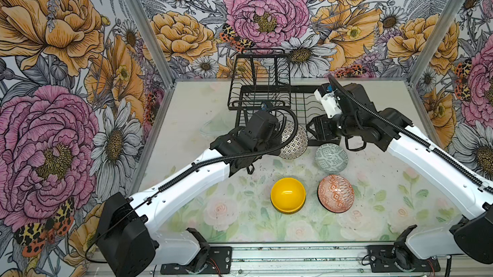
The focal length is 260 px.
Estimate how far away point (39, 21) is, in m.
0.595
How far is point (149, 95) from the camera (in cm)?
109.8
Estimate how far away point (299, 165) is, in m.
0.955
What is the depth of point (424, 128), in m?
1.077
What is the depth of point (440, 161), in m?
0.464
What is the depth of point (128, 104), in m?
0.939
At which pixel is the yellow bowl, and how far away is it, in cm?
(288, 194), 84.1 cm
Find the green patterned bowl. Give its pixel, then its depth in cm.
(331, 158), 95.8 cm
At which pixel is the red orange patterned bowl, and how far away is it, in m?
(335, 193), 0.864 m
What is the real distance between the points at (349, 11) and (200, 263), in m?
0.981
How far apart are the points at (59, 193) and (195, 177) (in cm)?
44.6
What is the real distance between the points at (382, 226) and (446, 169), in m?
0.465
